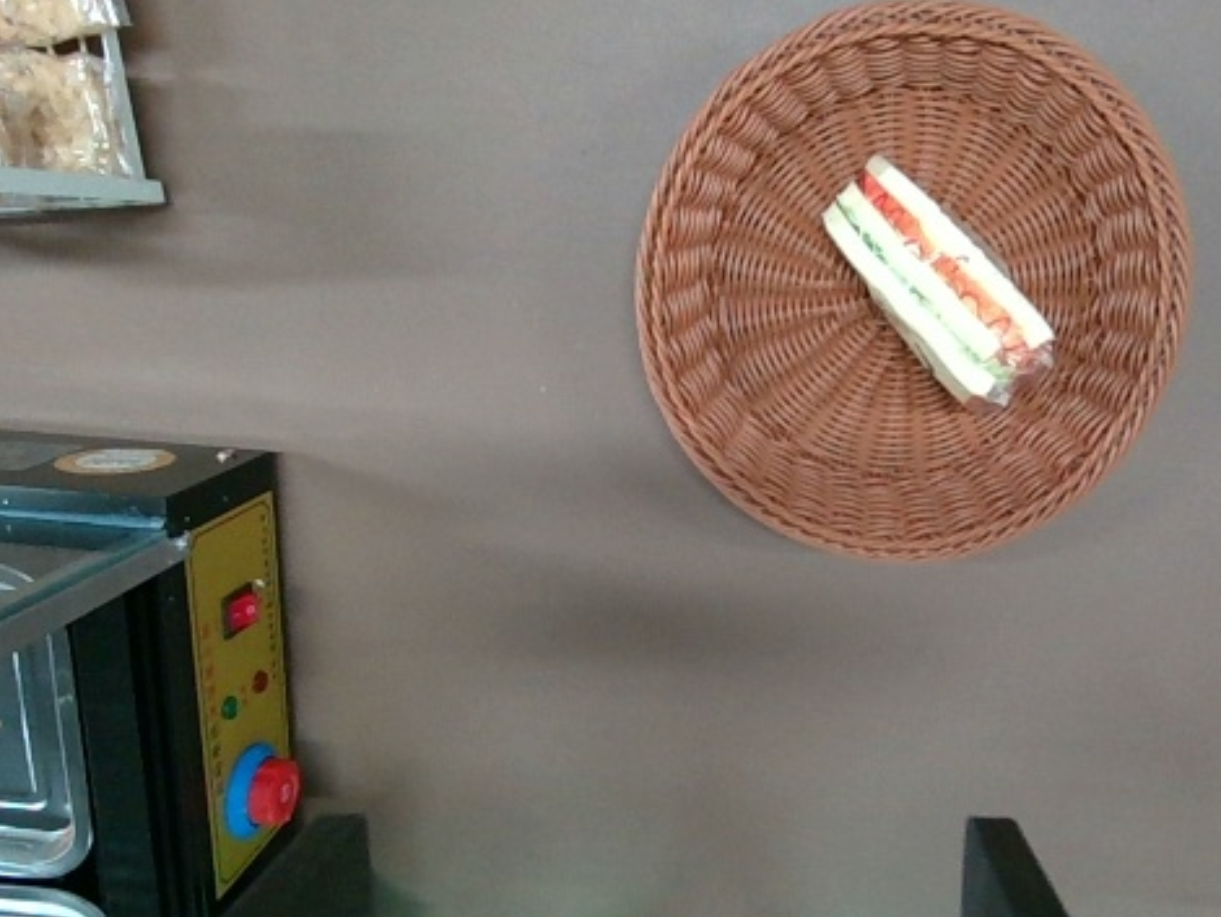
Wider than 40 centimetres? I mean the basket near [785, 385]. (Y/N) N
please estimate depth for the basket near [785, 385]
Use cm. roughly 59.5 centimetres
